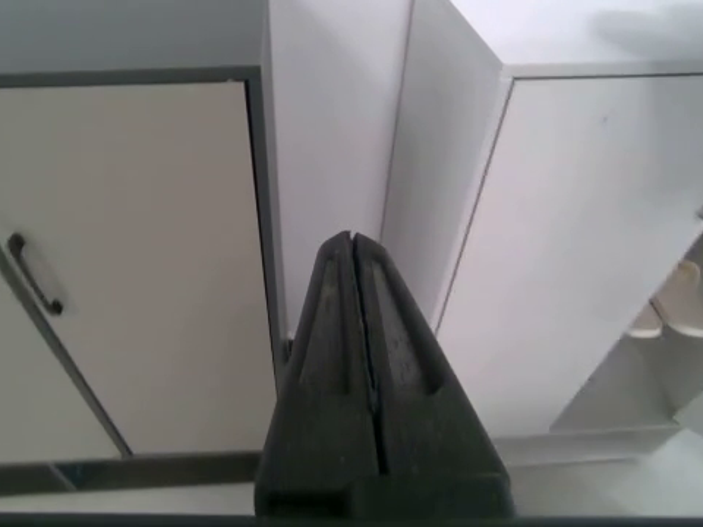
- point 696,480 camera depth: 90cm.
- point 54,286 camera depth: 43cm.
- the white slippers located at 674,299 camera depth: 71cm.
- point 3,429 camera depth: 61cm.
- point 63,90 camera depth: 31cm.
